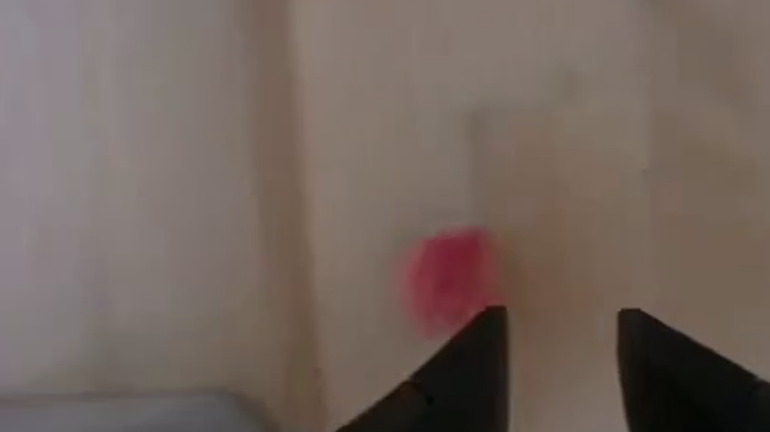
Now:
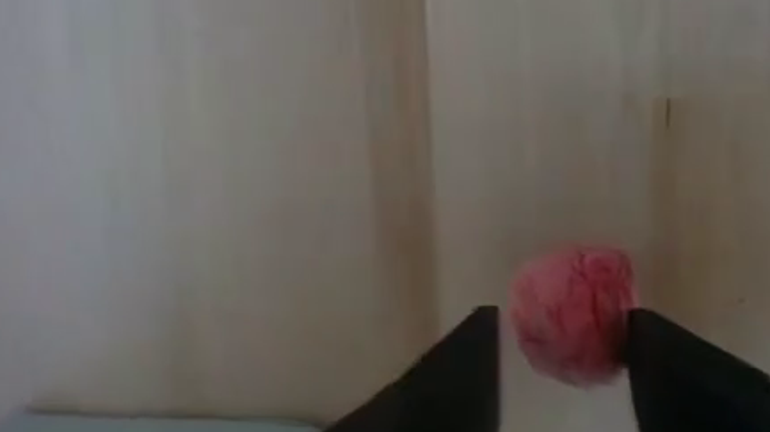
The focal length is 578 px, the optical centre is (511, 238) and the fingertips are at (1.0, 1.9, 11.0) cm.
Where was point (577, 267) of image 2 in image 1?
[440, 246]
